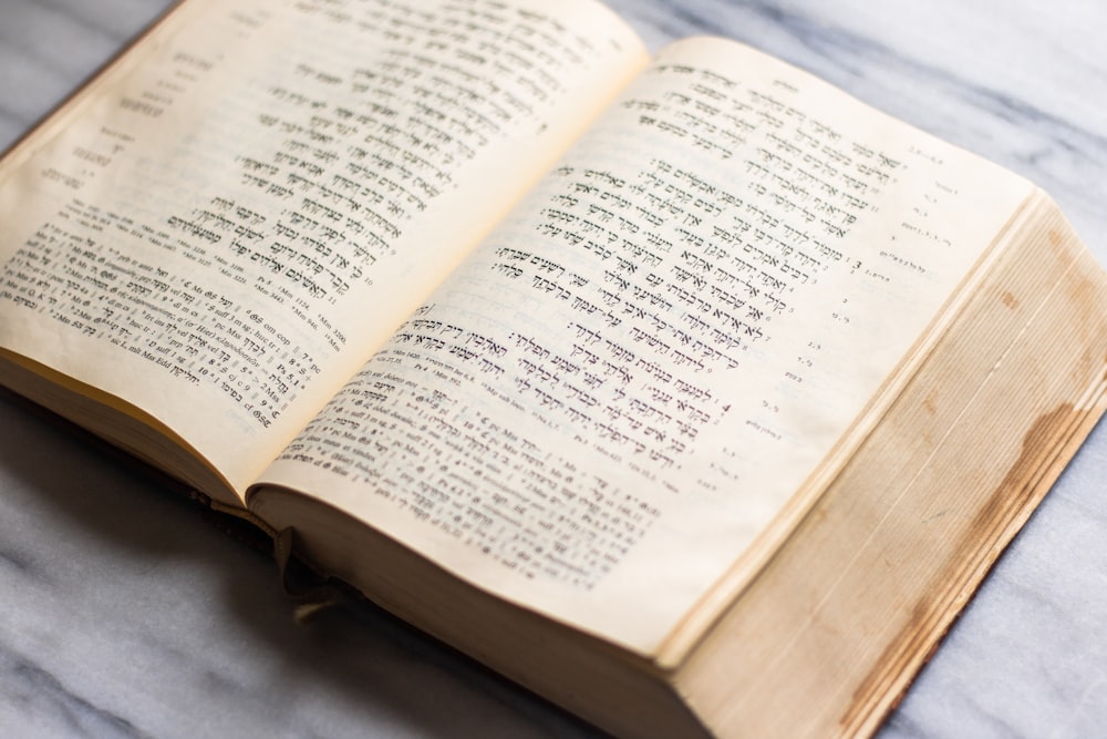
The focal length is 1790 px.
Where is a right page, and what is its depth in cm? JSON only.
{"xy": [664, 349], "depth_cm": 52.5}
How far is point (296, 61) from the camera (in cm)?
61.7
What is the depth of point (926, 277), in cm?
53.2
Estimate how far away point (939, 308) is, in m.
0.525
